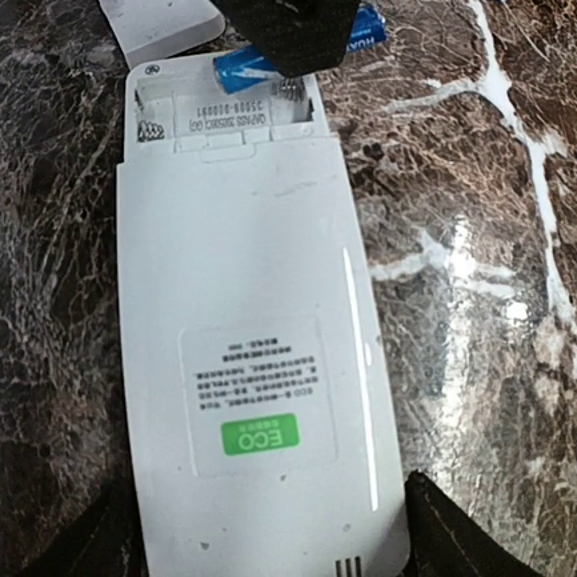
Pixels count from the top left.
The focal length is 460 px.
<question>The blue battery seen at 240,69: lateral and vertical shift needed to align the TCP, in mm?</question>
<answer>8 millimetres left / 86 millimetres up.</answer>
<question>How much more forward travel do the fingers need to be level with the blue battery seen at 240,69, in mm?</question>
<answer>About 49 millimetres.</answer>
